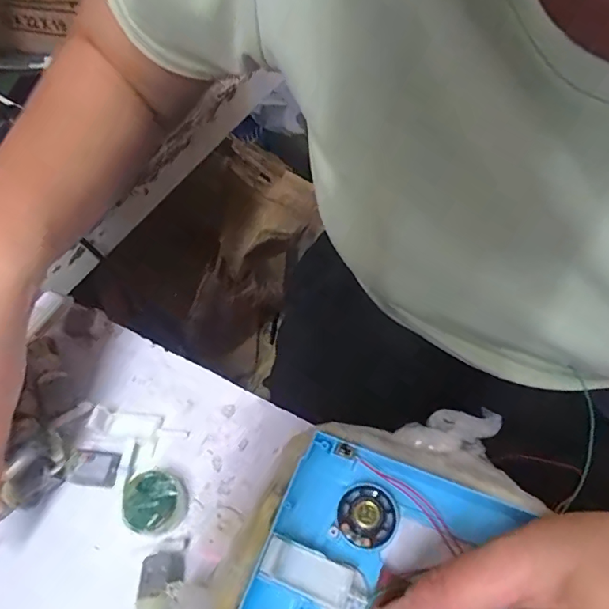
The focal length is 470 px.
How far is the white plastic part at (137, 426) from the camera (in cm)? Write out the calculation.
Edge pixels: (91, 409), (187, 438)
True span ≈ 6.3 cm
Apparent span = √((187 − 91)² + (438 − 409)²) = 100 px
Depth = focal length × true span ÷ apparent span = 470 × 6.3 ÷ 100 = 29.6 cm
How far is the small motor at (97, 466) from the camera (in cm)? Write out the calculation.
Edge pixels: (68, 474), (117, 474)
True span ≈ 2.9 cm
Apparent span = 117 − 68 = 49 px
Depth = focal length × true span ÷ apparent span = 470 × 2.9 ÷ 49 = 27.8 cm
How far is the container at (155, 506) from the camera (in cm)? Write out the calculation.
Edge pixels: (122, 501), (188, 501)
True span ≈ 3.8 cm
Apparent span = 188 − 122 = 66 px
Depth = focal length × true span ÷ apparent span = 470 × 3.8 ÷ 66 = 27.1 cm
